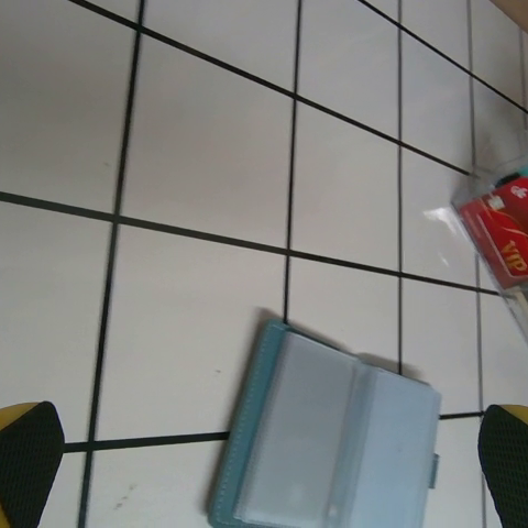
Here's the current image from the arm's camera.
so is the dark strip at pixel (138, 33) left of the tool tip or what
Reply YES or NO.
YES
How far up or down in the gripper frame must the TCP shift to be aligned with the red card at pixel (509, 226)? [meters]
down 0.053
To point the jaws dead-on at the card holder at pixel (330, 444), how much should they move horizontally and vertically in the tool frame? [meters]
right 0.035, then down 0.125
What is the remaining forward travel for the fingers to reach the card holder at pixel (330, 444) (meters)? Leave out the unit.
0.105
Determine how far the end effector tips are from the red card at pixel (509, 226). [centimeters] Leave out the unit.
32.9
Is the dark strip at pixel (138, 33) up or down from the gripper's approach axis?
up
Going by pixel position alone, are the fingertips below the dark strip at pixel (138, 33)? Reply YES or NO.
YES
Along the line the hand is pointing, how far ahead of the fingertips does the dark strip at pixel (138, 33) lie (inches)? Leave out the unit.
7.0
